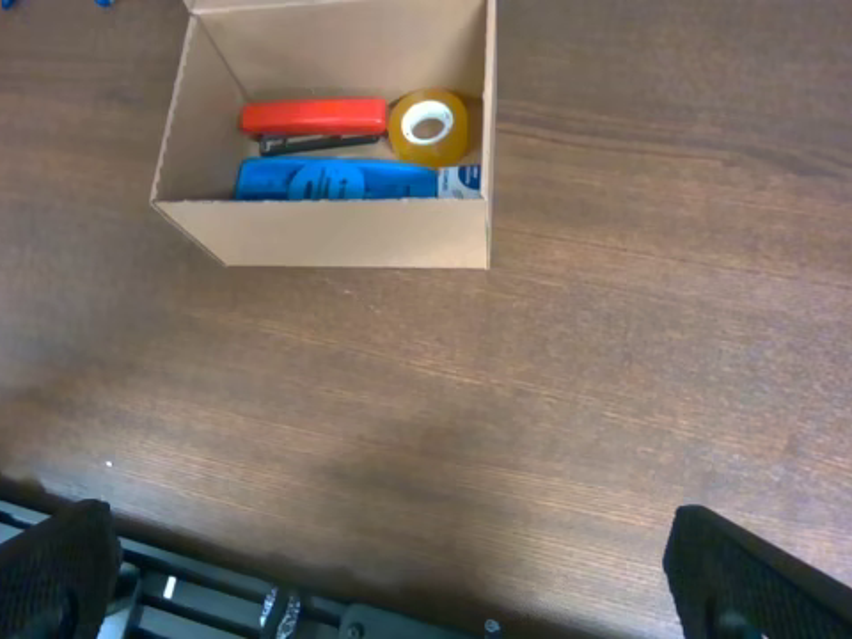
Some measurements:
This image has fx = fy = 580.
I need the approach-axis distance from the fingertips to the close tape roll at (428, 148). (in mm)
~344 millimetres
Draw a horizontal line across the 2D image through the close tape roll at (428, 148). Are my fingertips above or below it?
below
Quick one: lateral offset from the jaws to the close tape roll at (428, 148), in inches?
right 0.9 inches
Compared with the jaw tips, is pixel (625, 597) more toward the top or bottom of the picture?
bottom
